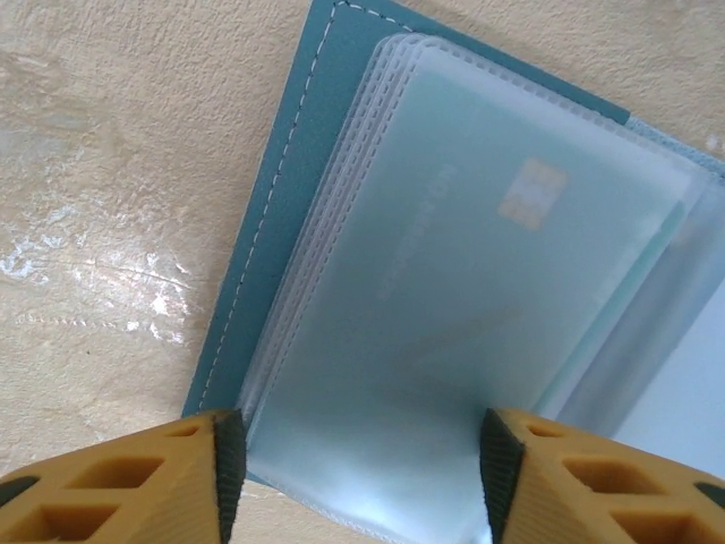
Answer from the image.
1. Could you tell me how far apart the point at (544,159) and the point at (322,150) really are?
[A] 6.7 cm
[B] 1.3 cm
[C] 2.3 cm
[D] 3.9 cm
[D] 3.9 cm
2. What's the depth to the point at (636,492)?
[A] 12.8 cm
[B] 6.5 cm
[B] 6.5 cm
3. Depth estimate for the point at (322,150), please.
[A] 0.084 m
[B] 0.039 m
[A] 0.084 m
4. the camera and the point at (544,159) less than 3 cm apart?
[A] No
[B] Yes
[A] No
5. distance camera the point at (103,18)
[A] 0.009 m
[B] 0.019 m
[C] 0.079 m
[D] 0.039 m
[C] 0.079 m
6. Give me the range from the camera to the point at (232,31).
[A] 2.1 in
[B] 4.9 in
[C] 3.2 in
[C] 3.2 in
